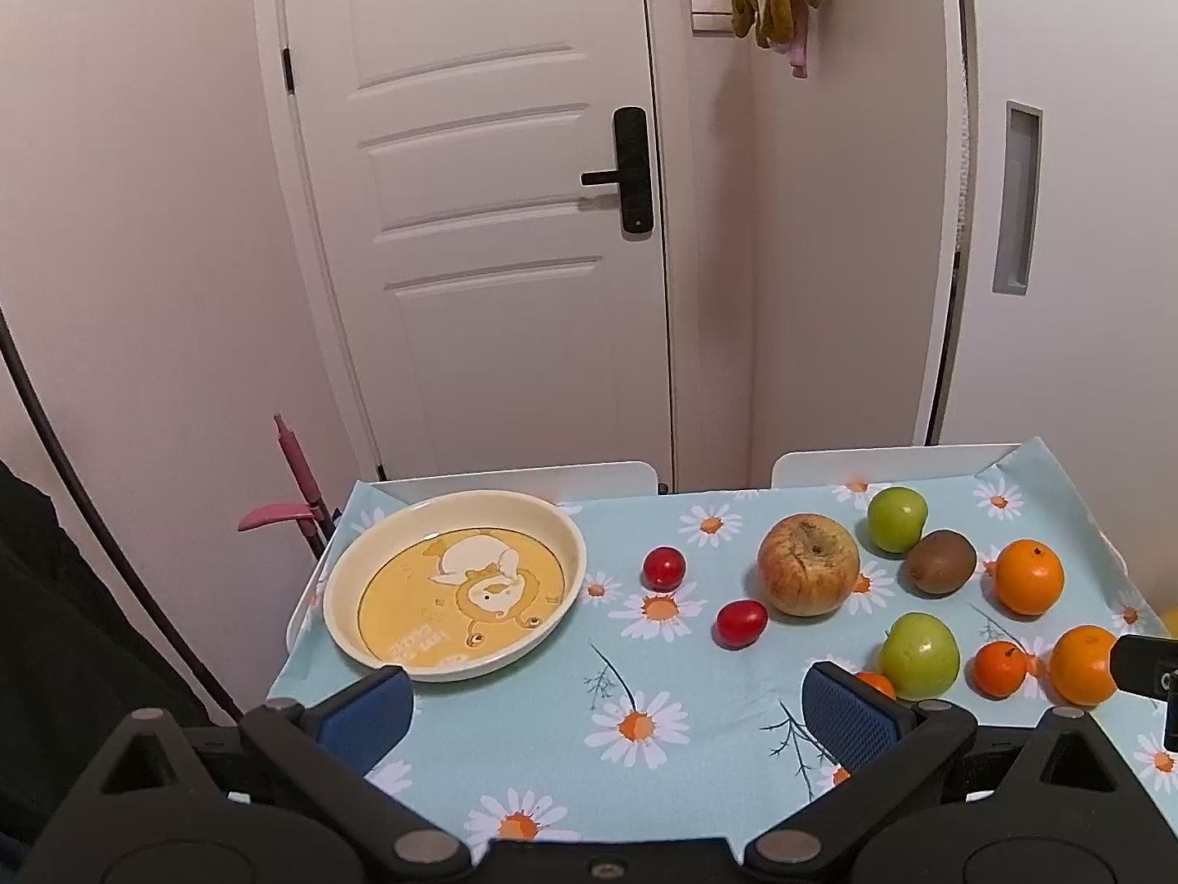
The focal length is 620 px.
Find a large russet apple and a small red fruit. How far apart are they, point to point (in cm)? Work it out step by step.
Large russet apple: pixel (807, 565), depth ≈ 39.3 cm
Small red fruit: pixel (738, 624), depth ≈ 40.0 cm
Offset across the image ≈ 6.0 cm
Depth offset = 40.0 - 39.3 = 0.7 cm
Distance = √(offset across the image² + depth offset²) = √(6.0² + 0.7²) = 6.0 cm
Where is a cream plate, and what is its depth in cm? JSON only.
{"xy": [455, 584], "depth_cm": 48.0}
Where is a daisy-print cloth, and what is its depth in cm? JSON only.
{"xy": [629, 728], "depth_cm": 36.8}
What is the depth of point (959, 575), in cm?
41.6
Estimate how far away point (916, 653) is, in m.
0.335
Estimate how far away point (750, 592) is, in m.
0.453
